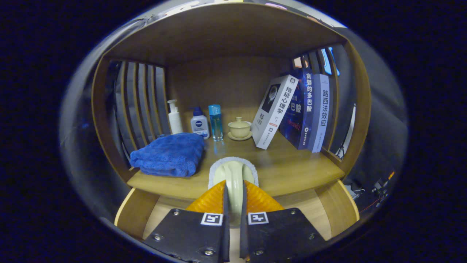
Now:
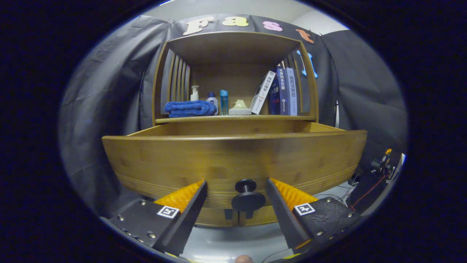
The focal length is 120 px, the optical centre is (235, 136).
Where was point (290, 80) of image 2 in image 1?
[323, 98]
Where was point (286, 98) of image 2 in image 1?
[311, 127]
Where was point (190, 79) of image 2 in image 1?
[166, 86]
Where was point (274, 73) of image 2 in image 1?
[296, 81]
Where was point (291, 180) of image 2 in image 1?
out of view
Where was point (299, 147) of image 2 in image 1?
out of view
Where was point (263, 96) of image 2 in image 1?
[276, 122]
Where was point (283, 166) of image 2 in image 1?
out of view
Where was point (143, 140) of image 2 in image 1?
moved
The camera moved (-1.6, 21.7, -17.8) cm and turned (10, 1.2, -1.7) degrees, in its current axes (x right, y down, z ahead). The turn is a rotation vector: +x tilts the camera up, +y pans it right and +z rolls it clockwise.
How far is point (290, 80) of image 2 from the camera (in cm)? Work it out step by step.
In image 1: (323, 98)
Lens distortion: too large to triangulate
Depth ≈ 42.9 cm
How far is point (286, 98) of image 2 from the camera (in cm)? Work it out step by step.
In image 1: (311, 127)
Lens distortion: too large to triangulate
Depth ≈ 47.2 cm
